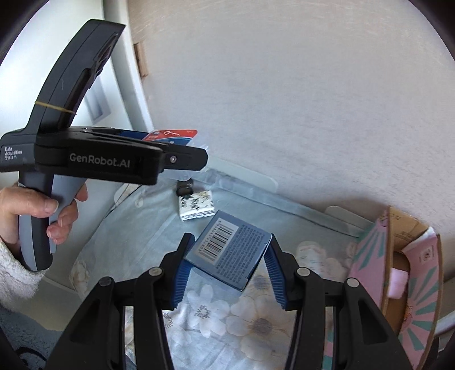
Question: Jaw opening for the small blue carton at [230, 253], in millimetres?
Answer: Probably around 36 millimetres.

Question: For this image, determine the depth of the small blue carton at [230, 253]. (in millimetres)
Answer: 90 millimetres from the camera.

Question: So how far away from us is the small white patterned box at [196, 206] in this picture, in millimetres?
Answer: About 292 millimetres.

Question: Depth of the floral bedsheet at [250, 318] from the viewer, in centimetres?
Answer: About 18.3 centimetres.

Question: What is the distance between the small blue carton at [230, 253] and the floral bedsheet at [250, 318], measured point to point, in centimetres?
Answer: 16.5 centimetres or so.

